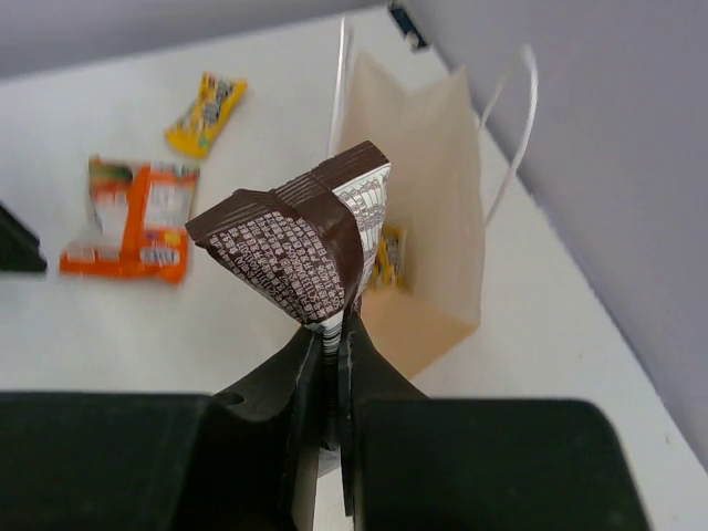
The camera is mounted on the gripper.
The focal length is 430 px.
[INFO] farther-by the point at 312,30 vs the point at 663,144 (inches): 10.7
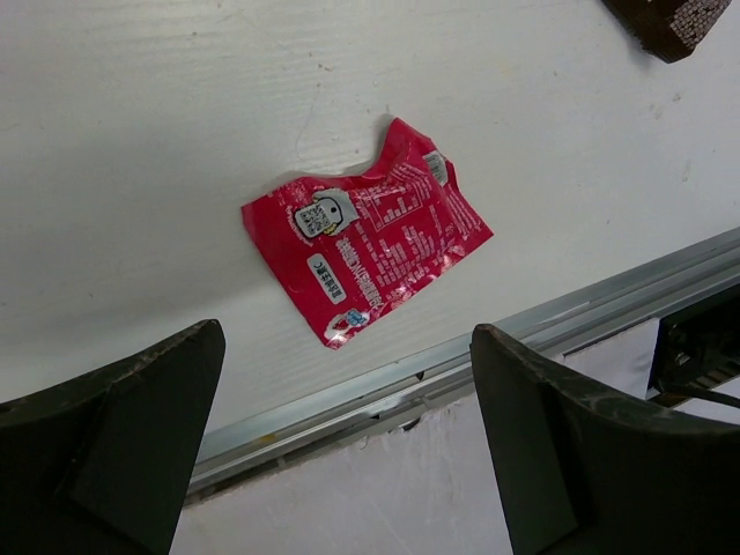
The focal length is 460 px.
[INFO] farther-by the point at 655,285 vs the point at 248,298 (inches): 4.4
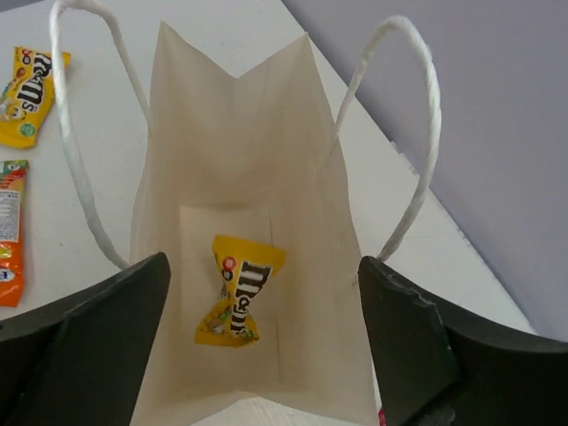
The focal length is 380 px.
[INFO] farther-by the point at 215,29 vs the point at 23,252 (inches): 6.3
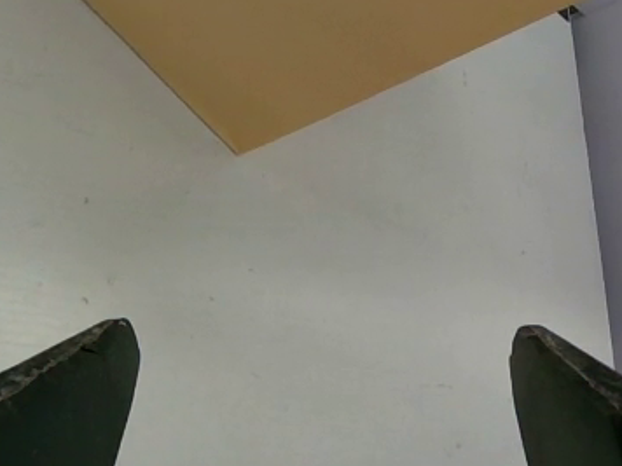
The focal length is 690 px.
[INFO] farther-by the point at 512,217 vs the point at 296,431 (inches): 10.1
